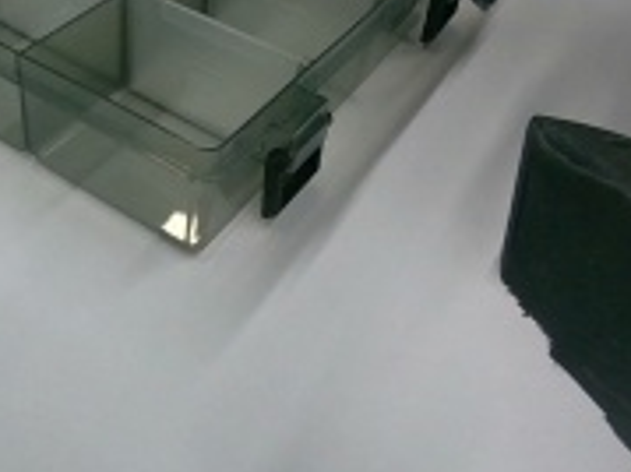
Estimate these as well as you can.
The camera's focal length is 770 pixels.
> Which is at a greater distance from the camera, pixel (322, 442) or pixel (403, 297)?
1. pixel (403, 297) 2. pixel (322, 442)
1. pixel (403, 297)
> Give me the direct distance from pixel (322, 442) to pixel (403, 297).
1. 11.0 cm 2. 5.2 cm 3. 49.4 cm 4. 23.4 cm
2. 5.2 cm
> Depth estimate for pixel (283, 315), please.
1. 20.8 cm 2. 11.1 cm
1. 20.8 cm
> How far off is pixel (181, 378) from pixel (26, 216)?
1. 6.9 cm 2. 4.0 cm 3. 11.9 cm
1. 6.9 cm
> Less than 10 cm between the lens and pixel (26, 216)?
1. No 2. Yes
1. No
